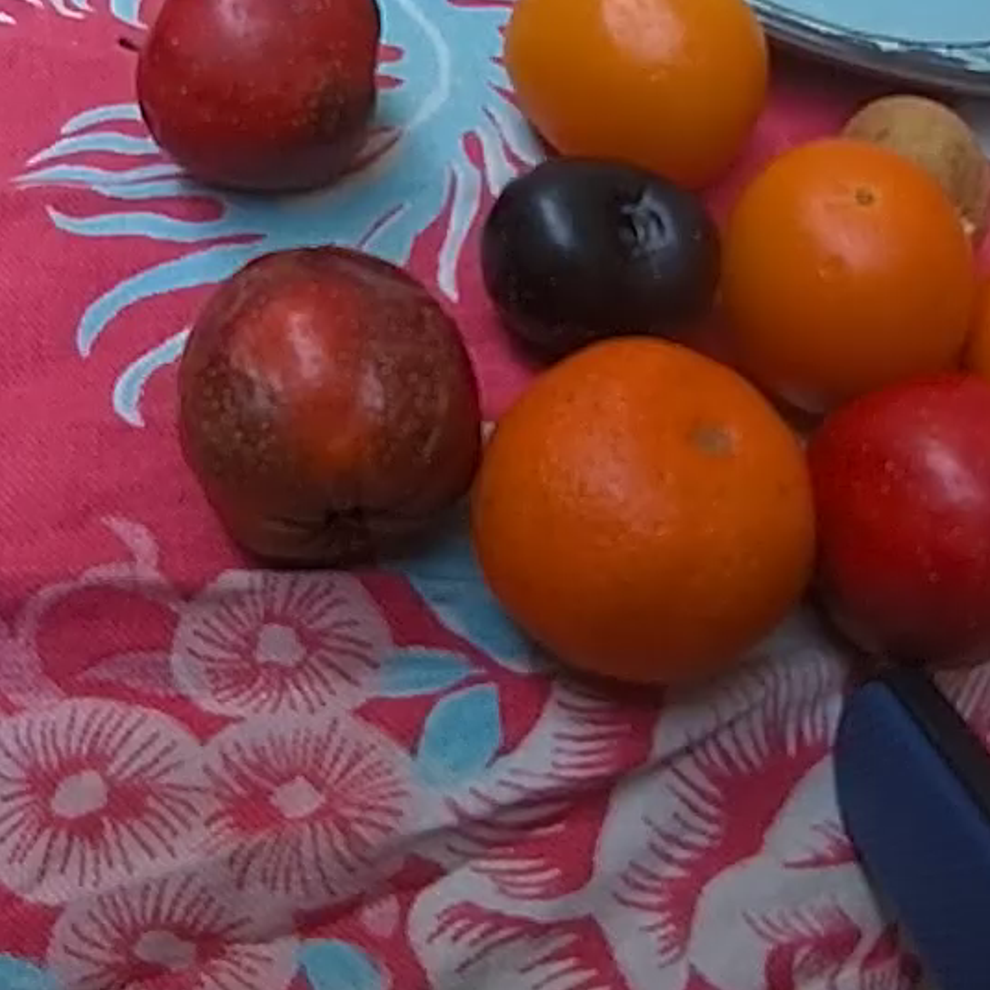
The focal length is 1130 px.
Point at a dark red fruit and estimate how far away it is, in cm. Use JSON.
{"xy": [261, 54], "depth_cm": 13.0}
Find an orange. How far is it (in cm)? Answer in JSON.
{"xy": [641, 495], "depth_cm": 9.6}
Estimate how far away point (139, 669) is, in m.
0.114
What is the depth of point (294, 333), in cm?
10.6
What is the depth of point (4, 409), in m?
0.131
